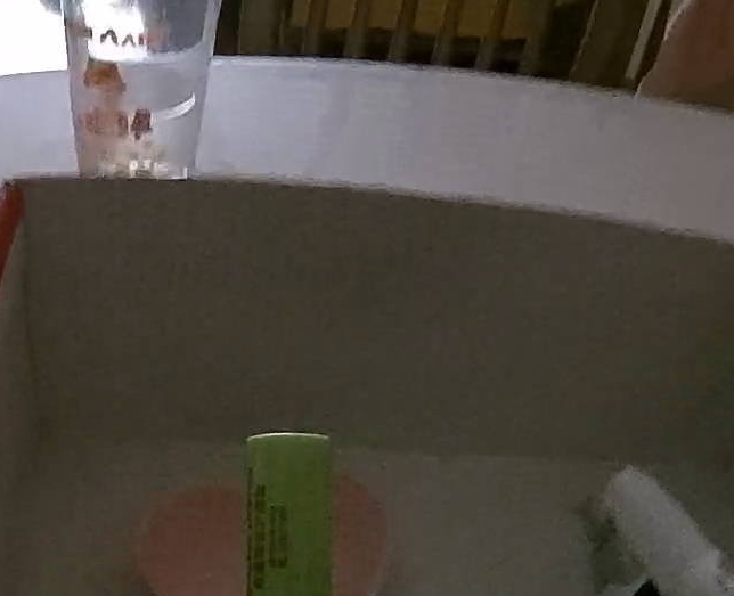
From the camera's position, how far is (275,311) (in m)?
0.26

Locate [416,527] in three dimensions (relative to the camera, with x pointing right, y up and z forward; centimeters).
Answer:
(1.7, -7.7, 28.4)

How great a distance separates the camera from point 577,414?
30.4 centimetres

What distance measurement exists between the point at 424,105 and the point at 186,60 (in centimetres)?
20.3

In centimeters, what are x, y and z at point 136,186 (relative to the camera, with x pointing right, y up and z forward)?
(-6.2, 3.2, 22.8)

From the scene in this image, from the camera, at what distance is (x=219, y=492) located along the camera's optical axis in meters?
0.26

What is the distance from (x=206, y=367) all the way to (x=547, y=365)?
114 millimetres

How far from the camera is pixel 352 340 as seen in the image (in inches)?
10.73

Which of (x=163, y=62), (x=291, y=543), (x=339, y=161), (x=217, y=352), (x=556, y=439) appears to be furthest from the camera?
(x=339, y=161)

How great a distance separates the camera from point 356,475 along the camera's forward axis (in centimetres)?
29.6

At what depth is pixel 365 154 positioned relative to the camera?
18.28 inches

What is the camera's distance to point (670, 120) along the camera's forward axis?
0.59 metres

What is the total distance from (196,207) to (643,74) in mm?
1041

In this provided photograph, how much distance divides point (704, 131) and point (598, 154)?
0.13 m

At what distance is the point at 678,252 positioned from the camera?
0.864 ft

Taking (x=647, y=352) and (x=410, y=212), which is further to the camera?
(x=647, y=352)

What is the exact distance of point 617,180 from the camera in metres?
0.50

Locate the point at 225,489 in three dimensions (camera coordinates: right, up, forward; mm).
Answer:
(-45, -60, 264)

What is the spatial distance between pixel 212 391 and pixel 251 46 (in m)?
0.80

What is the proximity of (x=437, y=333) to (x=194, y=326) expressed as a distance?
7.7cm

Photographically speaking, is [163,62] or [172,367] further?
[163,62]

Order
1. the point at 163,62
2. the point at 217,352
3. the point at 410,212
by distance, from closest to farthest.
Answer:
the point at 410,212 < the point at 217,352 < the point at 163,62

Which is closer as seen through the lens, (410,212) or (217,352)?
(410,212)
